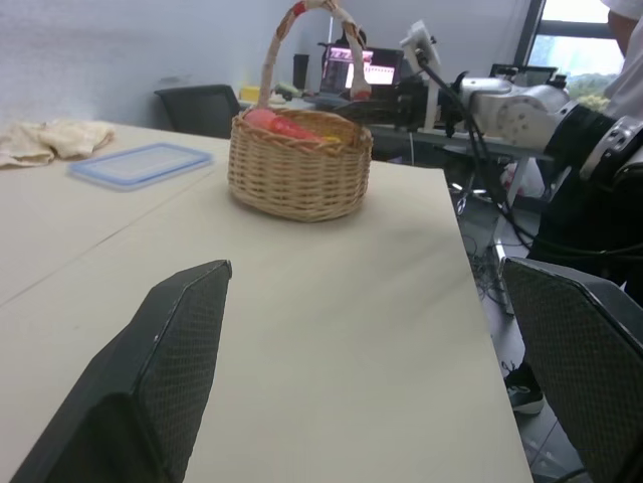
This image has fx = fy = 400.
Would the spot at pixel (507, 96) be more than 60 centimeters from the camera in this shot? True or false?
False

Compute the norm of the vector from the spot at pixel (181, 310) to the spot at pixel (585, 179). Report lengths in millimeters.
Approximately 445 millimeters.

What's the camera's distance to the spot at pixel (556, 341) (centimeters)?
Its depth is about 7.8 centimeters.

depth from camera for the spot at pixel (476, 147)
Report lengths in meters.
Estimated at 0.438 meters.

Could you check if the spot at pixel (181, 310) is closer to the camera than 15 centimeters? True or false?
True

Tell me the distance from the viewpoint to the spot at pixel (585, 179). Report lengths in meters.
Depth: 0.394 meters.

